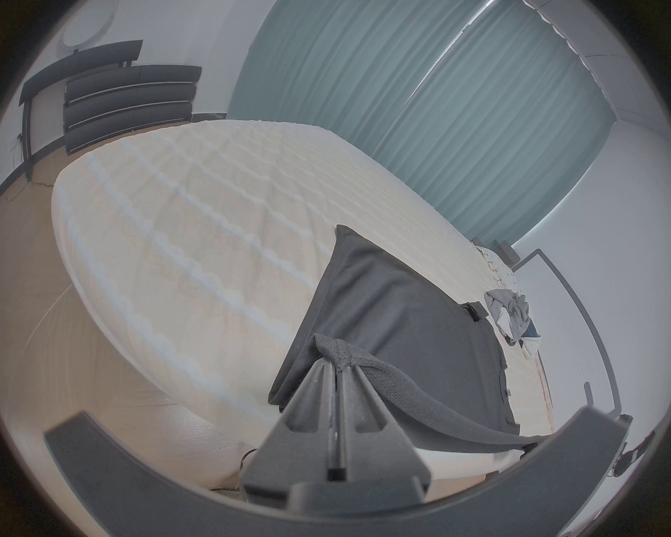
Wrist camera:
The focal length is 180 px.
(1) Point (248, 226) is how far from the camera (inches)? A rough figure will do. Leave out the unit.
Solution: 9
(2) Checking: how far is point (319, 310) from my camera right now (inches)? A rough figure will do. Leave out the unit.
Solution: 8
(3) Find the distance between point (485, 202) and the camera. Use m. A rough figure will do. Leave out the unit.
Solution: 1.35
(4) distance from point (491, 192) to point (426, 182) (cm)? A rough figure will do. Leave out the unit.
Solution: 65
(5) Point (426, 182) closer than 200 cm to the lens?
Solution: Yes.
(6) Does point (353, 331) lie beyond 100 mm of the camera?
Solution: Yes.
